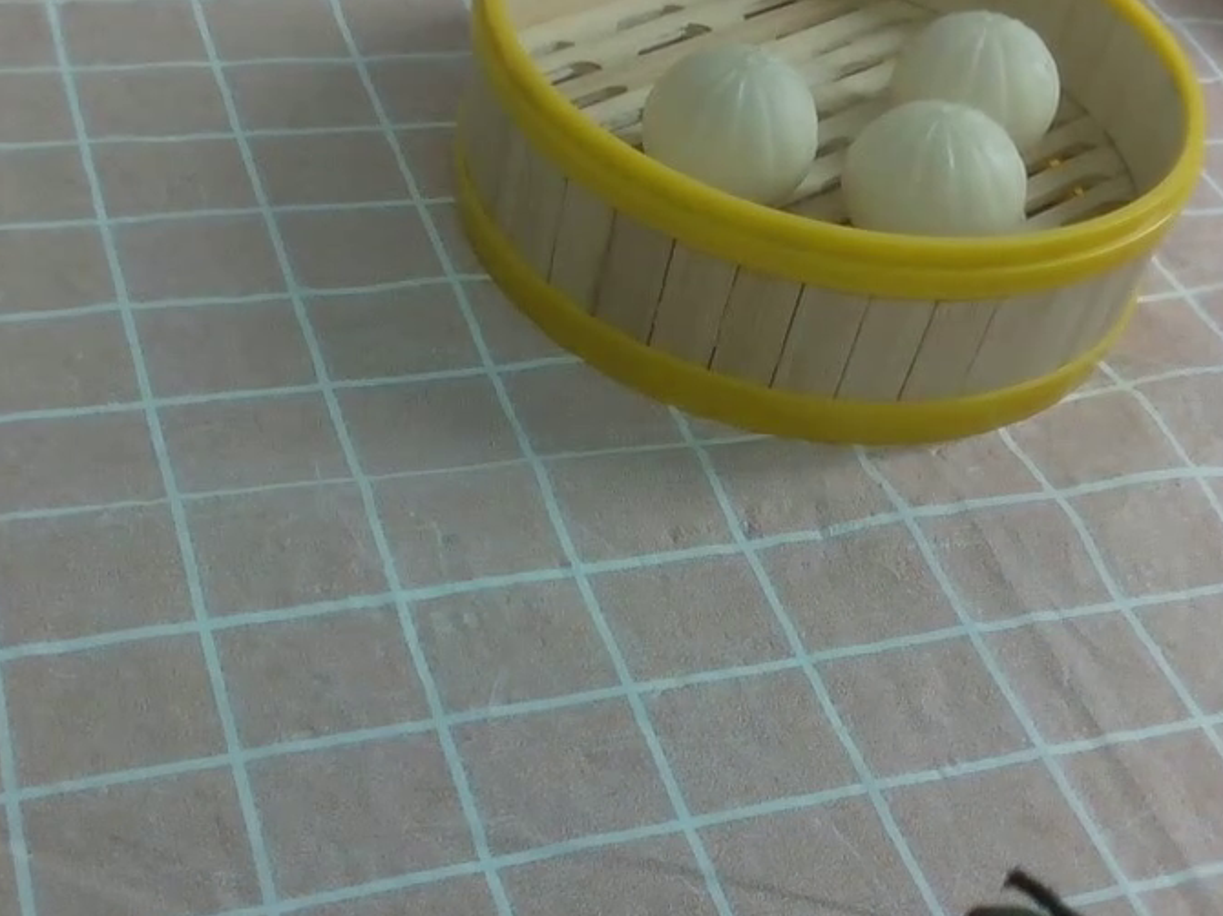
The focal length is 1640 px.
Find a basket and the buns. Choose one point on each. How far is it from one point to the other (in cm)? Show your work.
Basket: pixel (811, 322), depth ≈ 45.1 cm
Buns: pixel (731, 119), depth ≈ 47.1 cm
Offset in the image plane ≈ 6.4 cm
Depth offset = 47.1 - 45.1 = 2.0 cm
Straight-line distance = sqrt(offset in the image plane^2 + depth offset^2) = sqrt(6.4^2 + 2.0^2) = 6.7 cm
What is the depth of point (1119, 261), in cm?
46.7
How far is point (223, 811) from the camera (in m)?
0.371
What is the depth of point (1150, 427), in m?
0.519
